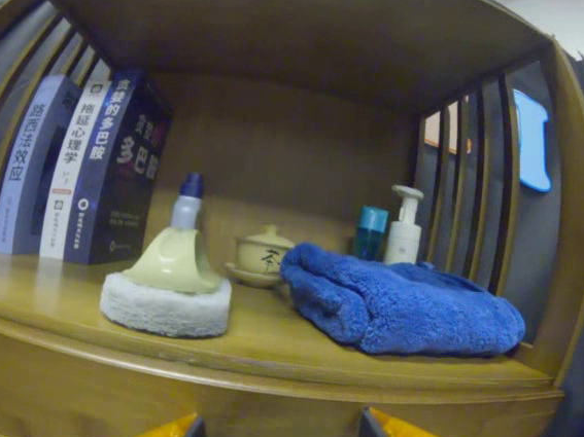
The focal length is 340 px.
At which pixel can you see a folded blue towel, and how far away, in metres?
(404, 304), 0.177 metres

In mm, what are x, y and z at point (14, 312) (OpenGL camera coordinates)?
(-139, -43, -121)

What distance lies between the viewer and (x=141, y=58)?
1.474 feet

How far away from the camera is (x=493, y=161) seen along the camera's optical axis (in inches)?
13.38

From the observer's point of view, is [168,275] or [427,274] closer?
[168,275]

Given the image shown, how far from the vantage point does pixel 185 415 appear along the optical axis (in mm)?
114

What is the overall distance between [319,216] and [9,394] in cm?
46.2

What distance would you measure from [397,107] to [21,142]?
1.778ft

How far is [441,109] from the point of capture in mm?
472

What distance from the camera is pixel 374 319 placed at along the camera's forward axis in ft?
0.570

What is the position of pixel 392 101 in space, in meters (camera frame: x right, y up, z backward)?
(0.163, 0.231, -0.516)

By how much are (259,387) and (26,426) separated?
0.131 meters

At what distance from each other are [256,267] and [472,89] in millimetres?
403

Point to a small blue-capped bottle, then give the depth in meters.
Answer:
(186, 202), 0.384 meters

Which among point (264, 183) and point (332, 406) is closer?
point (332, 406)

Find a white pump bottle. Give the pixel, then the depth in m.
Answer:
(404,224), 0.431 m

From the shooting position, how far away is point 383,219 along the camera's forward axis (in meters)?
0.439

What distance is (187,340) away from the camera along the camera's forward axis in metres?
0.143

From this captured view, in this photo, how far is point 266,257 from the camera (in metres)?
0.376
